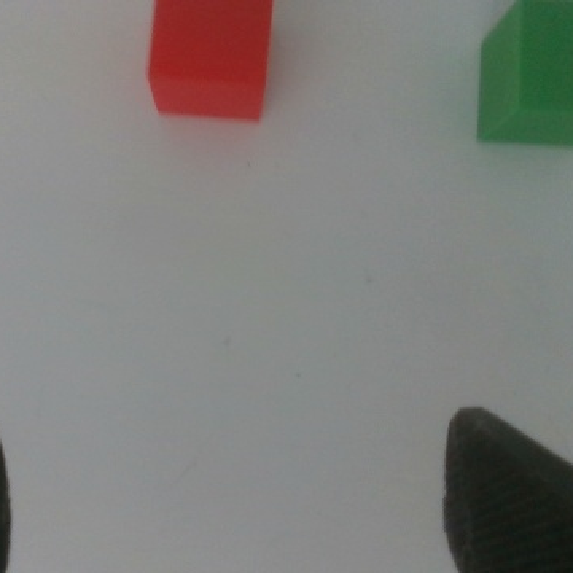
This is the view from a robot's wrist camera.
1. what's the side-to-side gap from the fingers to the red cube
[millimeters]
3 left
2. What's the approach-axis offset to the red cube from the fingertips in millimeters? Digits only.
203
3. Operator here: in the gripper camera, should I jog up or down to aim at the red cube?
up
